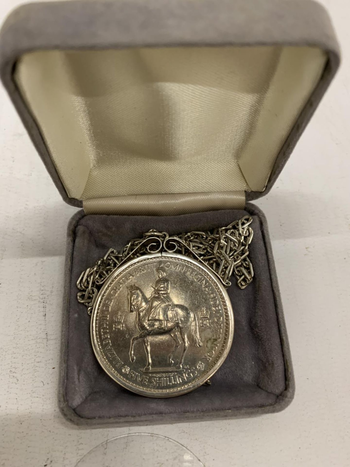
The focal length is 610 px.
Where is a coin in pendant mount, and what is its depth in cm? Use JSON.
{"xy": [162, 325], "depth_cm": 17.2}
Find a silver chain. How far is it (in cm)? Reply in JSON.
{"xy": [191, 245], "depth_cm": 18.6}
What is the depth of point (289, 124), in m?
0.15
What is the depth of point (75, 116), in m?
0.16
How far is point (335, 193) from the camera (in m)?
0.21
